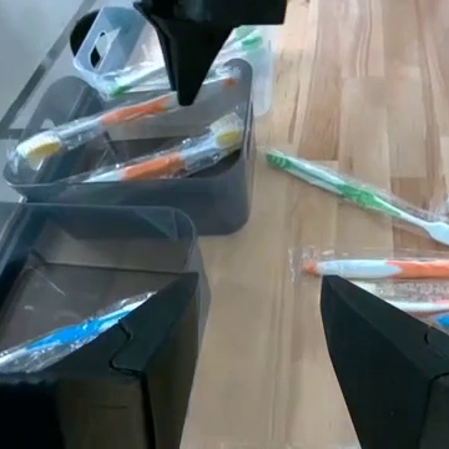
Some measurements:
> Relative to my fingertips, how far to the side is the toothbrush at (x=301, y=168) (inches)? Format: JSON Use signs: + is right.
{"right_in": 2.1}
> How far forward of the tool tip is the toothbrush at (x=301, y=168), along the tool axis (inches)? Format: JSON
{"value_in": 10.9}
